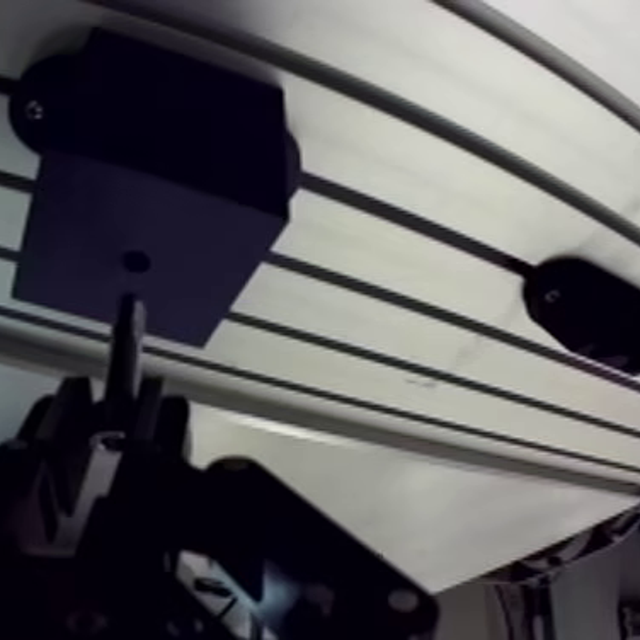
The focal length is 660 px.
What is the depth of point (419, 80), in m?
0.222
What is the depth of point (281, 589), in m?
0.108
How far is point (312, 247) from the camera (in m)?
0.300
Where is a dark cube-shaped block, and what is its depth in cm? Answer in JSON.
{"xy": [152, 130], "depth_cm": 18.9}
